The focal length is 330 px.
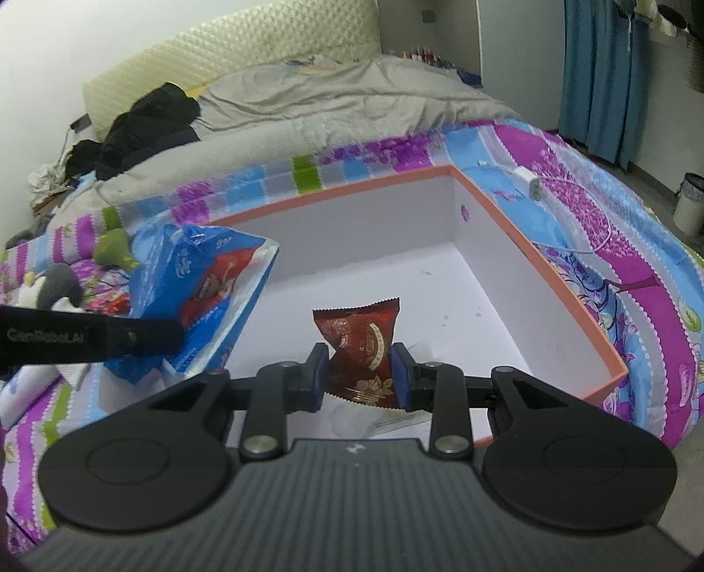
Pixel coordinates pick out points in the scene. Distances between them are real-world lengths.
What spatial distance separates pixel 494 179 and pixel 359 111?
1.292ft

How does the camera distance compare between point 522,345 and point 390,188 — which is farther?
point 390,188

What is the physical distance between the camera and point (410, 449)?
0.060 m

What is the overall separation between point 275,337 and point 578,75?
2.288 metres

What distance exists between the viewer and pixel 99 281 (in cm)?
50.1

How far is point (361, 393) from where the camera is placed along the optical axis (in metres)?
0.158

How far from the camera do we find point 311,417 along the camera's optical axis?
0.279m

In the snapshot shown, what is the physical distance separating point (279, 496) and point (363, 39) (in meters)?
2.038

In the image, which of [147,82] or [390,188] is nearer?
[390,188]

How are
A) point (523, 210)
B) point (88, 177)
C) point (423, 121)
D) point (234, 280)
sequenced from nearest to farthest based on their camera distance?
point (234, 280) < point (523, 210) < point (423, 121) < point (88, 177)

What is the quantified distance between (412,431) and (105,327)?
244 millimetres

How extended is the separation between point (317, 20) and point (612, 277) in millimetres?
1870

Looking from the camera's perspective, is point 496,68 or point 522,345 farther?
point 496,68

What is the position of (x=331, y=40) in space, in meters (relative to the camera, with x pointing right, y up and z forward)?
(-0.137, 1.315, 1.496)

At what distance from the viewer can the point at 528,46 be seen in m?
1.361

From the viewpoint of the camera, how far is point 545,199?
457 millimetres

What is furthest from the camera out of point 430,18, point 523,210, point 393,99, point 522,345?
point 430,18

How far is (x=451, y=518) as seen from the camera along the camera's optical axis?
4.1cm

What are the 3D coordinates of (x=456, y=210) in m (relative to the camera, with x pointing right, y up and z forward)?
(0.125, 0.080, 0.391)

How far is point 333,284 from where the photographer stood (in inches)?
16.20

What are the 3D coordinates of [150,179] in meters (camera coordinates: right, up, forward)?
(-0.471, 0.217, 0.619)

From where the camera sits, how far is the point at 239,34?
1360mm

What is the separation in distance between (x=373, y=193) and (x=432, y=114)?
428 mm
